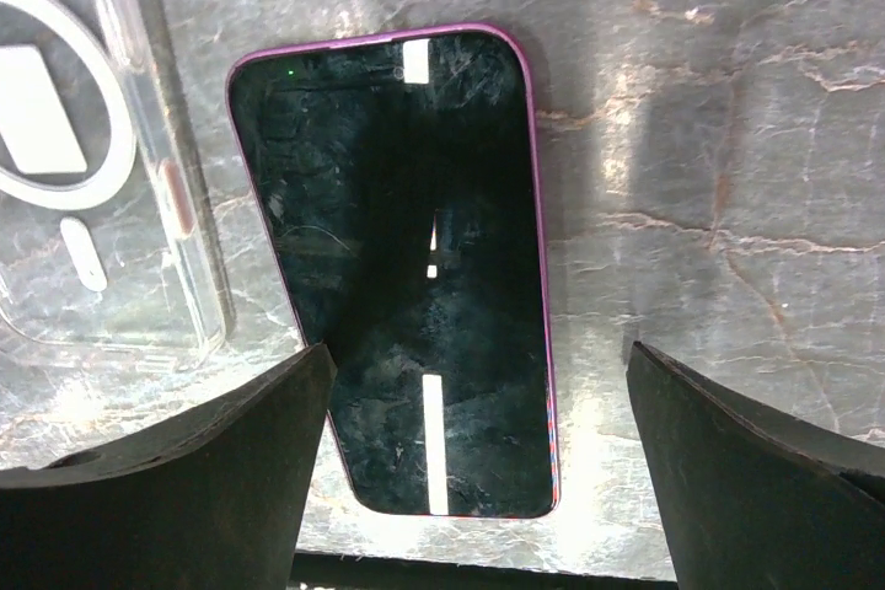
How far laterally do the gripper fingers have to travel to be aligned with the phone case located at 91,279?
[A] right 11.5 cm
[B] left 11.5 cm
[B]
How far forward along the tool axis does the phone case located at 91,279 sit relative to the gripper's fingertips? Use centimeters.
2.2 cm.
